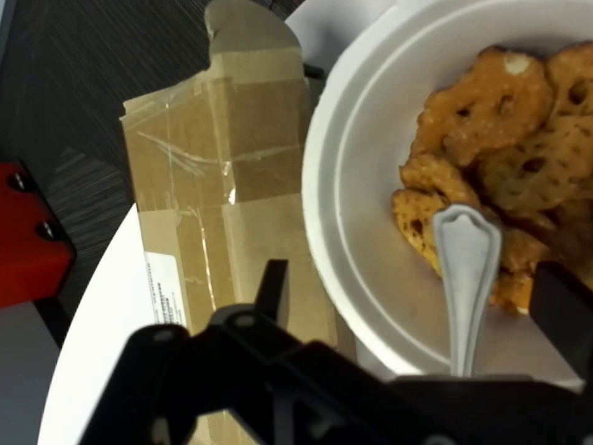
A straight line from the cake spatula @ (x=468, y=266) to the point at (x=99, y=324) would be 17 in long.
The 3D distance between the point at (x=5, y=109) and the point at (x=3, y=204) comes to 21 in.
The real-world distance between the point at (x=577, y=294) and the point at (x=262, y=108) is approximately 5 in.
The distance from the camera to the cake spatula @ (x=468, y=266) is 5 in.
